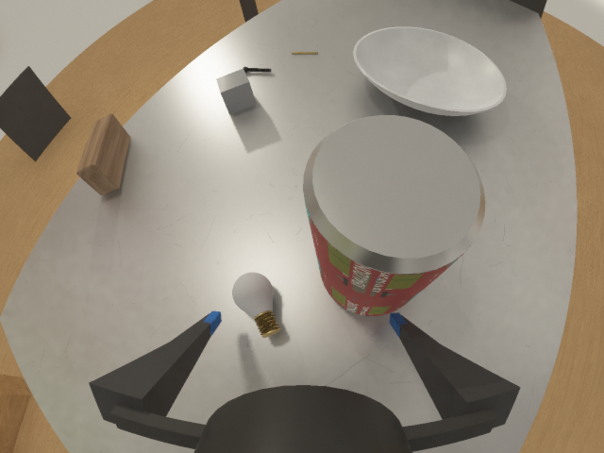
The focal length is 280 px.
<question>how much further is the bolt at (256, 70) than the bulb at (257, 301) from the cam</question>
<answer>14.4 centimetres</answer>
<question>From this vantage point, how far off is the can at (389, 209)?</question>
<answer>9.5 centimetres</answer>
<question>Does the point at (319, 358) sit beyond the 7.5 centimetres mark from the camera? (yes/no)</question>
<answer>Yes</answer>
